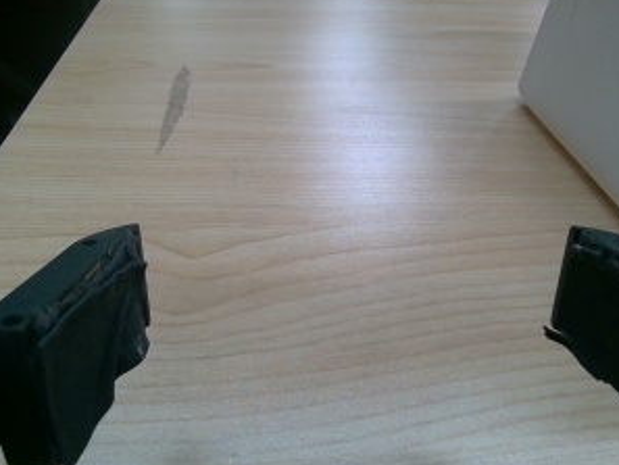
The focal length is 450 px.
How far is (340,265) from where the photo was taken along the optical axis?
0.167 metres

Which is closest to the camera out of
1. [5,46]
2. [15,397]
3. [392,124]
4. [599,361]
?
[15,397]

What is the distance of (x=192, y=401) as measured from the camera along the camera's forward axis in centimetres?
12.6

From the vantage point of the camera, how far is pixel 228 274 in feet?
0.527

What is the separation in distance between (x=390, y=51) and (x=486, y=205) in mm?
167

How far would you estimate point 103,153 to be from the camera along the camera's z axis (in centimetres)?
20.8

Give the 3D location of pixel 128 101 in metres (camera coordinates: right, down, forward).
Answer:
(-0.098, -0.071, 0.243)

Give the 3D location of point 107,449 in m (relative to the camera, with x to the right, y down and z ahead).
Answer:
(-0.052, 0.056, 0.115)

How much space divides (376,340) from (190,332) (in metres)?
0.059

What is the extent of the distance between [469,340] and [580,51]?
0.160 metres

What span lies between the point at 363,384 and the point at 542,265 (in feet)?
0.297

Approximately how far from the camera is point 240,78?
0.894 ft

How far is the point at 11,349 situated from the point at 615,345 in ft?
0.320

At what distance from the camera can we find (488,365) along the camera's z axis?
14.1 centimetres

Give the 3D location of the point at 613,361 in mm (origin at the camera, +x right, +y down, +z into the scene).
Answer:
(56, 24, 83)

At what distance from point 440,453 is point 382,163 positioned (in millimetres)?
133

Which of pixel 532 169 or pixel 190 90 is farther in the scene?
pixel 190 90

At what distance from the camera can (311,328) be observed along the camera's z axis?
0.146 metres

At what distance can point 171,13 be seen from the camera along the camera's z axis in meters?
0.342

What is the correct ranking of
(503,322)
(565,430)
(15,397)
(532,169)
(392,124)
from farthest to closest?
1. (392,124)
2. (532,169)
3. (503,322)
4. (565,430)
5. (15,397)

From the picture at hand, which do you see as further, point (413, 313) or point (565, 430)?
point (413, 313)

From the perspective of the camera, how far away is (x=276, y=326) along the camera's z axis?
0.479ft

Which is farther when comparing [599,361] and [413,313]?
[413,313]
